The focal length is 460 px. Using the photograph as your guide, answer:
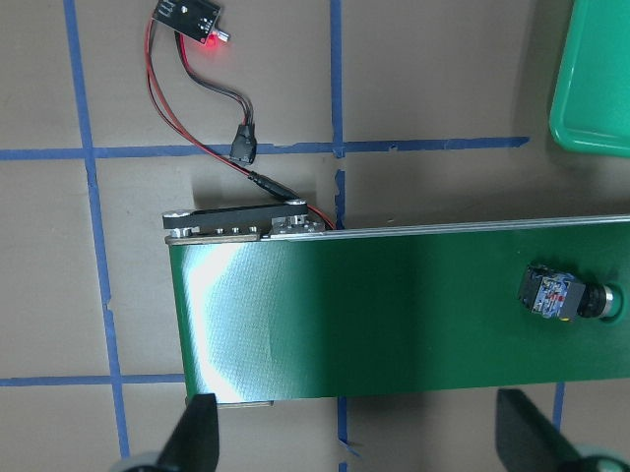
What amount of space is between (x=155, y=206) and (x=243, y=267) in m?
0.13

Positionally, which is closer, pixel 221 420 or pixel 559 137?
pixel 559 137

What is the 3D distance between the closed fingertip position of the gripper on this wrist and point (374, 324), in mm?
246

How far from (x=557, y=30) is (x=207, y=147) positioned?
34.5 centimetres

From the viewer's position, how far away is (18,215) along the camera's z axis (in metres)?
0.45

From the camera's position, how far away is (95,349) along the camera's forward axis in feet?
1.57

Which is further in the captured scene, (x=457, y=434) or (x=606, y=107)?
(x=457, y=434)

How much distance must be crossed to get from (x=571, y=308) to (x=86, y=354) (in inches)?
18.51

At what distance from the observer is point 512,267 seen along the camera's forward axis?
39.7 cm

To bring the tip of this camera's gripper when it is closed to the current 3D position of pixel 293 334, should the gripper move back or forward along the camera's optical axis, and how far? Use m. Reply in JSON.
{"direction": "forward", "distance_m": 0.243}

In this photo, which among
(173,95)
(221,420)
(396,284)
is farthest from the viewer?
(221,420)

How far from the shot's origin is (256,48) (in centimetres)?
41.8

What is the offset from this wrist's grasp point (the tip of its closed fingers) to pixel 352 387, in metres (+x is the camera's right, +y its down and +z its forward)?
(0.019, 0.079, 0.254)

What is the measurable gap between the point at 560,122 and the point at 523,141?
0.121ft

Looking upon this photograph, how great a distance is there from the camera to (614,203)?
1.507 ft

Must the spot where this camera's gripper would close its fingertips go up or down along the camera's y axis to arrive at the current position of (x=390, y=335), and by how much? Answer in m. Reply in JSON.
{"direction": "down", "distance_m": 0.030}

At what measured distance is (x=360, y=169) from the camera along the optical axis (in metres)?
0.44

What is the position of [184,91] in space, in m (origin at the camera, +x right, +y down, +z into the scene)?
(-0.124, -0.136, 0.425)

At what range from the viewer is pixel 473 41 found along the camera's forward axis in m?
0.42

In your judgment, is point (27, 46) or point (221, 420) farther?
point (221, 420)

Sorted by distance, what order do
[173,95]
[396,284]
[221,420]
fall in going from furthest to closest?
1. [221,420]
2. [173,95]
3. [396,284]

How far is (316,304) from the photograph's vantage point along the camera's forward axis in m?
0.40

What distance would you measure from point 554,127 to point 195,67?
0.33 metres

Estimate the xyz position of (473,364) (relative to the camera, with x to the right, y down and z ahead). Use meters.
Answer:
(0.142, 0.115, 0.414)

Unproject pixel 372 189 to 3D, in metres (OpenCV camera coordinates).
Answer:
(0.054, -0.048, 0.449)

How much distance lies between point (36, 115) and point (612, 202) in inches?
22.32

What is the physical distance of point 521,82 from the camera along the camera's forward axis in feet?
1.41
